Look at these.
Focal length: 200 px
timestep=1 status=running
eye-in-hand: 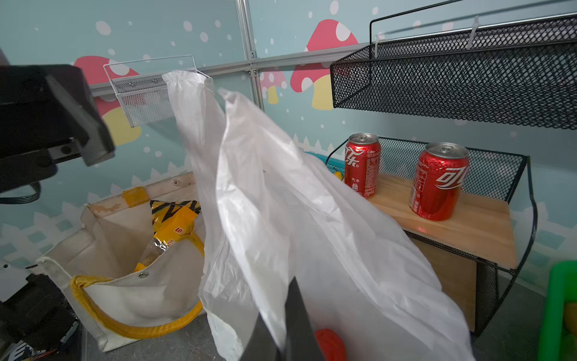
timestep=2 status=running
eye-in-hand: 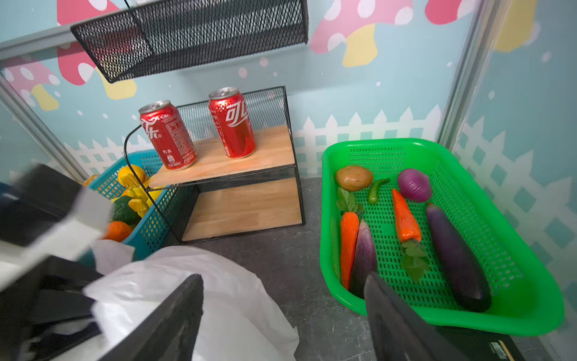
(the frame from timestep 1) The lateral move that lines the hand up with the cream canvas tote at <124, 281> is twenty-one centimetres to the left.
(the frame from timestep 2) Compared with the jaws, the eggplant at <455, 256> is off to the right.
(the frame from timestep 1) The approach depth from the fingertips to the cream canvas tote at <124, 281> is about twelve centimetres.
